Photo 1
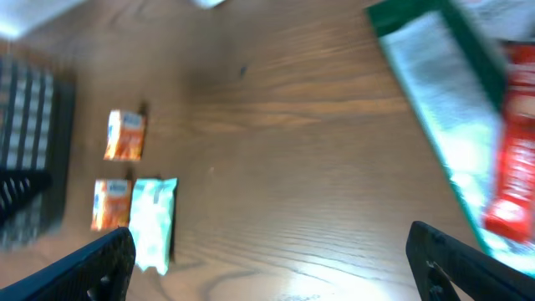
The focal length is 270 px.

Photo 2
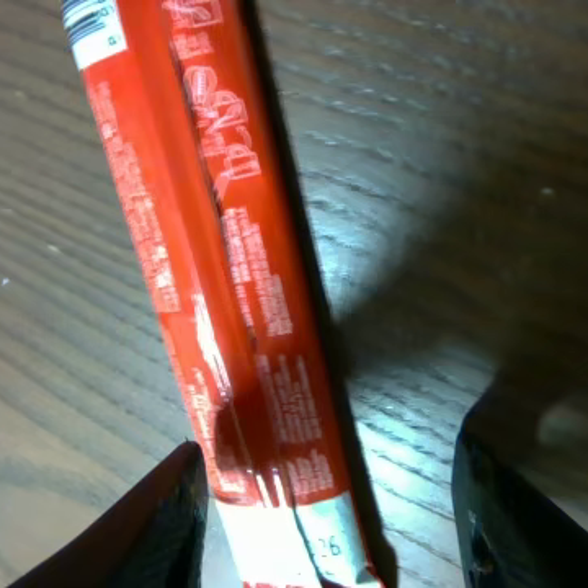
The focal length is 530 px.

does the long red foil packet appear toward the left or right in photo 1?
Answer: Right
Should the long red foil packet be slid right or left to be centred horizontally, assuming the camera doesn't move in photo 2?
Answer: Right
